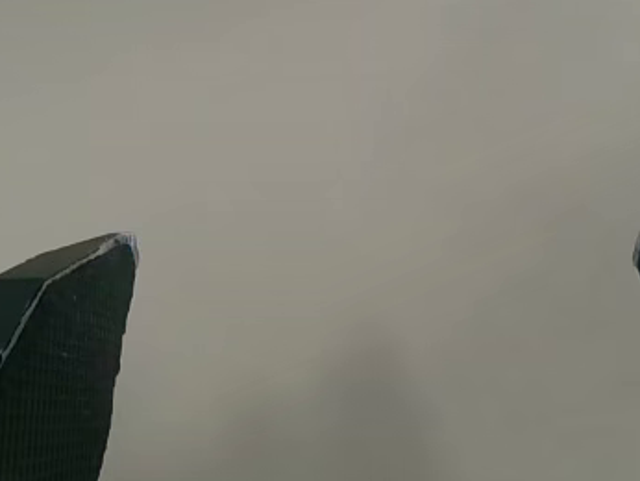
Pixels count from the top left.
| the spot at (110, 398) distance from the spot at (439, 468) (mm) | 72 |
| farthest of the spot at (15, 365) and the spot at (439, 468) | spot at (439, 468) |
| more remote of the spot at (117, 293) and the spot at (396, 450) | spot at (396, 450) |
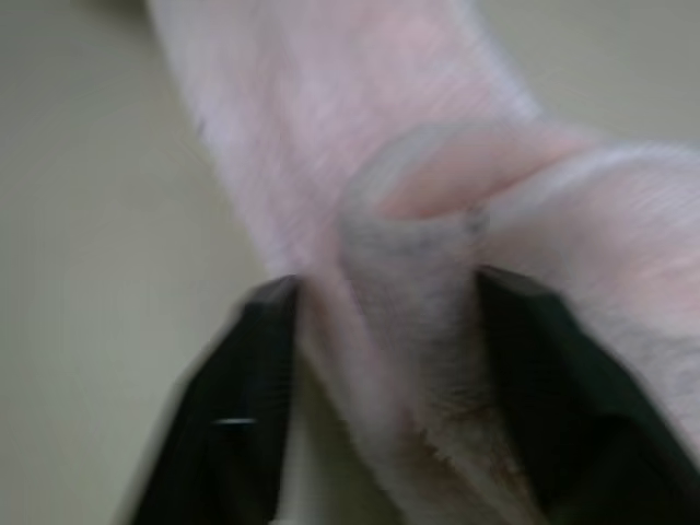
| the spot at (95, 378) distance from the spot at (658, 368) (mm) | 122 |
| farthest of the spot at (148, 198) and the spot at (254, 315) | spot at (148, 198) |
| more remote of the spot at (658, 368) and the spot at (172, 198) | spot at (172, 198) |
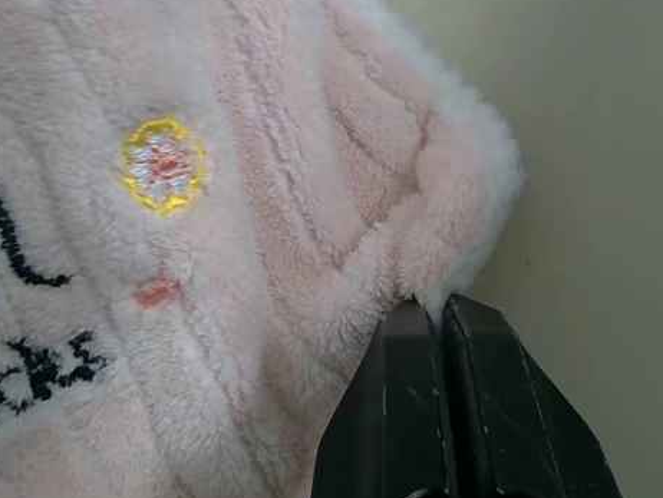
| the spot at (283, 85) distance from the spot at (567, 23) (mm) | 69 |
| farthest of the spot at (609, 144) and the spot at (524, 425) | spot at (609, 144) |
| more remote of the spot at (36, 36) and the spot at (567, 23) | spot at (567, 23) |
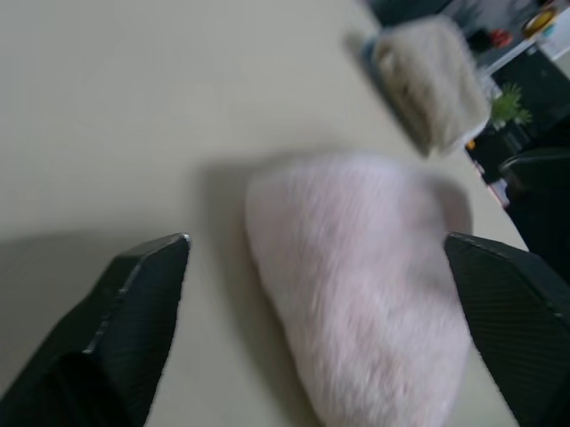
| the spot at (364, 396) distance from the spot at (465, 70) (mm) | 486 |
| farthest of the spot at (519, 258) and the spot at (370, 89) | spot at (370, 89) |
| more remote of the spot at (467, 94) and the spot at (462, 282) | spot at (467, 94) |
